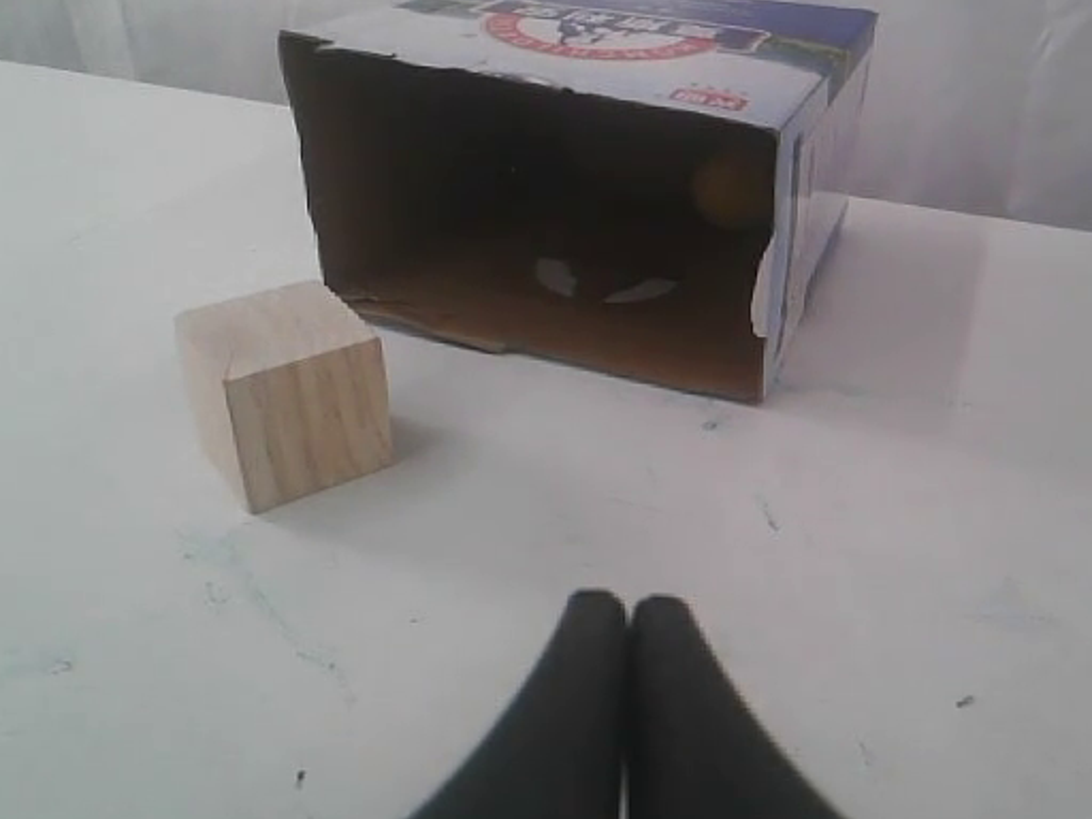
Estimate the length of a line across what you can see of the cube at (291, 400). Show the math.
True span: about 8.2 cm
Edge pixels: (265, 293), (314, 492)
Span in pixels = sqrt((314 - 265)^2 + (492 - 293)^2) = 205 px
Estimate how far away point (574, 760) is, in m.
0.082
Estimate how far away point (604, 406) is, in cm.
47.9
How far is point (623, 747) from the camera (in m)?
0.096
